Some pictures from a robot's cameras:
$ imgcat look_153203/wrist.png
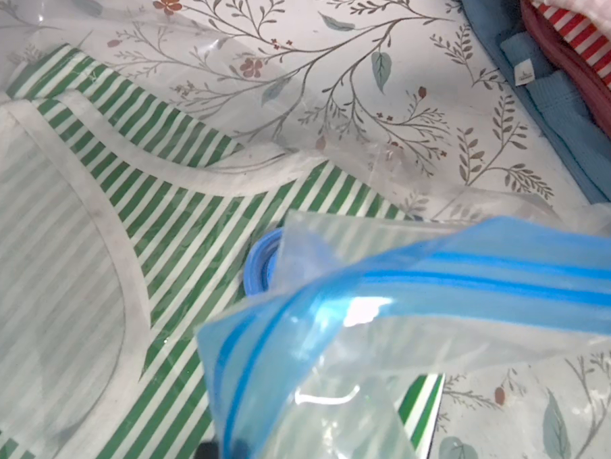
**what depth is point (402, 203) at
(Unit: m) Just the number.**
0.293

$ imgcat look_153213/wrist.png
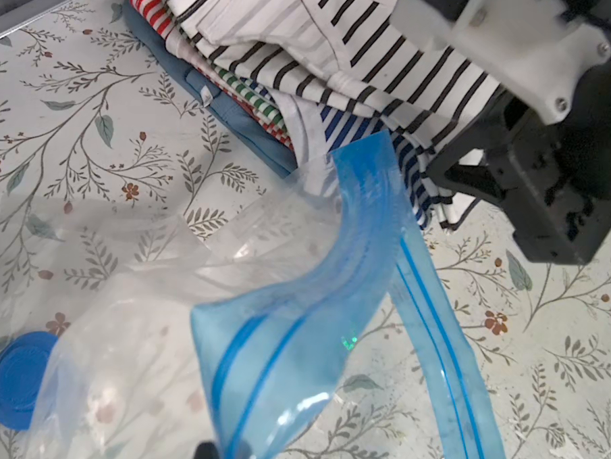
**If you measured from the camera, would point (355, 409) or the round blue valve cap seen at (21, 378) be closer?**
round blue valve cap seen at (21, 378)

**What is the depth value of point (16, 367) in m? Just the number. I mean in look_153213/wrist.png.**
0.249

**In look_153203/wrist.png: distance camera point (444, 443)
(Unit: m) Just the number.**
0.254

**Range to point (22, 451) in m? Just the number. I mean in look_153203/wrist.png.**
0.189

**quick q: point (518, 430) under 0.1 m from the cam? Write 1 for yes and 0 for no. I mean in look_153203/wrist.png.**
0

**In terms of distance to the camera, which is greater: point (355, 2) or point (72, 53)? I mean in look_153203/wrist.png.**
point (355, 2)

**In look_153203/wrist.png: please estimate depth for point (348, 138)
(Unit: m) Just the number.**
0.299

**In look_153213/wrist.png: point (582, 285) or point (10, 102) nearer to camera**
point (10, 102)

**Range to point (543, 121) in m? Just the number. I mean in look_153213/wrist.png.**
0.232

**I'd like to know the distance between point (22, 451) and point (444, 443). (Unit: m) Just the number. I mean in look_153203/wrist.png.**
0.205

